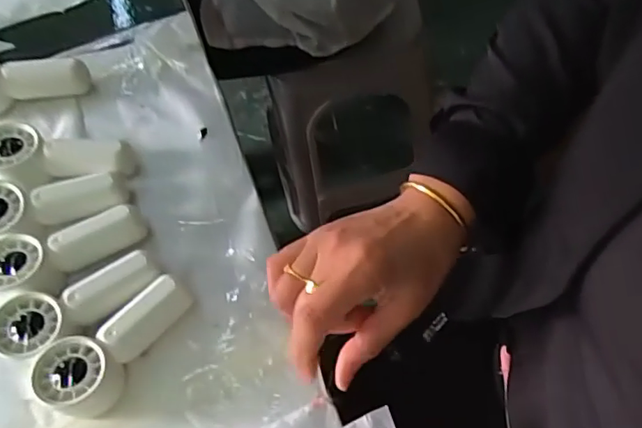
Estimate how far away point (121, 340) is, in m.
0.352
